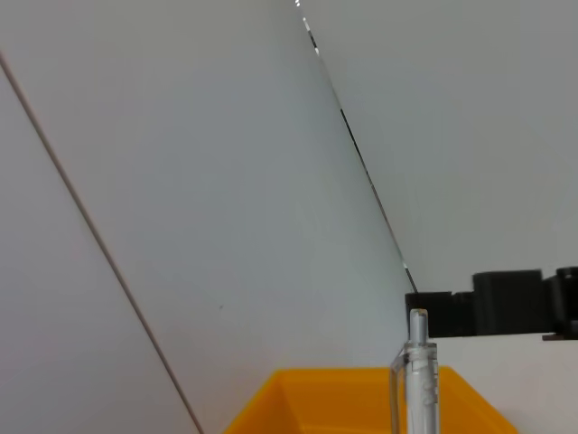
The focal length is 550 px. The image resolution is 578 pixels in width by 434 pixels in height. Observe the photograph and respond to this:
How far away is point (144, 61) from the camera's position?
1.611 ft

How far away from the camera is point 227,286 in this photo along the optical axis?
516 millimetres

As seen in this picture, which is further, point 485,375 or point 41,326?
point 485,375

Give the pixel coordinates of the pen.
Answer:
[420,385]

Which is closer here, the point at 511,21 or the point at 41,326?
the point at 41,326

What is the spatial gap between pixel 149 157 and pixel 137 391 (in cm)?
19.2

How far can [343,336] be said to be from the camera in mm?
636

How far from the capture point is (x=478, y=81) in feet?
1.994

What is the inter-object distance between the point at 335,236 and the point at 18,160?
369 millimetres

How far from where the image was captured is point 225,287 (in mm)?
513

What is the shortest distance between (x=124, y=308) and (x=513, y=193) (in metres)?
0.452

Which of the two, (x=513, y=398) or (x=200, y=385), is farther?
(x=513, y=398)

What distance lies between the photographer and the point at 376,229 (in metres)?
0.728

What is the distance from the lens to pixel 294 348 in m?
0.570

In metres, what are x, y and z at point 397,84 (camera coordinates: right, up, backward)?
(0.136, 0.160, -0.657)

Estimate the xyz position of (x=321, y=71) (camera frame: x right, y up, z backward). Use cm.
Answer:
(4.8, 18.6, -69.5)

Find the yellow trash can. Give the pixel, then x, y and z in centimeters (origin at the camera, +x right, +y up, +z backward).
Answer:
[361, 398], at (6.8, -15.4, -47.7)

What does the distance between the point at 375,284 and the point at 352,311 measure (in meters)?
0.064

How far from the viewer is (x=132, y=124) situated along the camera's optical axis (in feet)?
1.537
